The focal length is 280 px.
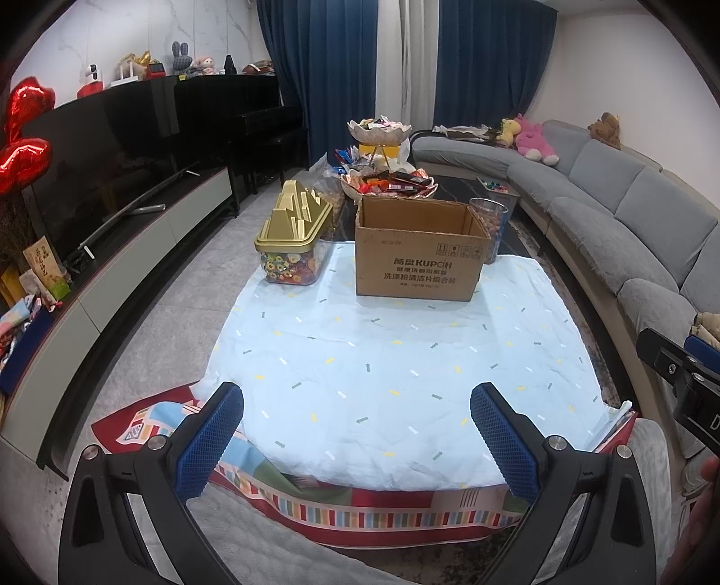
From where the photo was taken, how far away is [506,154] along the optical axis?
69.22 inches

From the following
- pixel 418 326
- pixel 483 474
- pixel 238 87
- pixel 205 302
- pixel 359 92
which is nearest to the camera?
pixel 483 474

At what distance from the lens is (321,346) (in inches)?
17.82

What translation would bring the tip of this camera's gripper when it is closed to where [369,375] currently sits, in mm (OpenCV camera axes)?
(19, 72, 279)

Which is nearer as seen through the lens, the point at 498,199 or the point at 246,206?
the point at 498,199

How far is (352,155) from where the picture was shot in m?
1.061

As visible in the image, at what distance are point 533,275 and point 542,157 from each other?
201.4cm

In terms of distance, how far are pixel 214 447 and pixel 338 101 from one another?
2889 mm

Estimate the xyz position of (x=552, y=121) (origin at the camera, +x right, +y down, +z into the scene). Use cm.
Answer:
(204.8, -192.7, 185.6)

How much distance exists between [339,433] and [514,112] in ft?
10.318

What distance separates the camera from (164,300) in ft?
3.819

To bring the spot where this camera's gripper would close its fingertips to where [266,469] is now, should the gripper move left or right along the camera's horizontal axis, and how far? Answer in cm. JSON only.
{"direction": "left", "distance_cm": 11.9}

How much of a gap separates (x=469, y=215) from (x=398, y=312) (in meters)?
0.259

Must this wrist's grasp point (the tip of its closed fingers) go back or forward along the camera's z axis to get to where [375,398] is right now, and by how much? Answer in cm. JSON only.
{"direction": "forward", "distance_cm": 25.0}

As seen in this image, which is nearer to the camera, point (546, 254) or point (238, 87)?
point (546, 254)

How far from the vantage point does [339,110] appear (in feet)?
7.220

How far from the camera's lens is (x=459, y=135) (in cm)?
184.8

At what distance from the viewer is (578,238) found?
924mm

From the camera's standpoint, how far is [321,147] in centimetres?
249.2

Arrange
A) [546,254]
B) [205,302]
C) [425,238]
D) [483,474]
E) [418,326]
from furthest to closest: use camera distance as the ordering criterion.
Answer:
1. [546,254]
2. [205,302]
3. [418,326]
4. [425,238]
5. [483,474]

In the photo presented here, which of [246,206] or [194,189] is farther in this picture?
[246,206]

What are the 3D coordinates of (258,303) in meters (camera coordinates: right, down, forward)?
(-0.197, -0.005, 0.528)

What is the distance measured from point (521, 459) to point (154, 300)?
1.550 m

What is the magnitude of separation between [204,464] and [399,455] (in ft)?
0.988

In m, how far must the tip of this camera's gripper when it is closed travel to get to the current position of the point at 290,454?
0.261

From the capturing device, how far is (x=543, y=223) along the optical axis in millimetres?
1311

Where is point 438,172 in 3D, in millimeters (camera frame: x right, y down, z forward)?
(635, -1032, 1895)
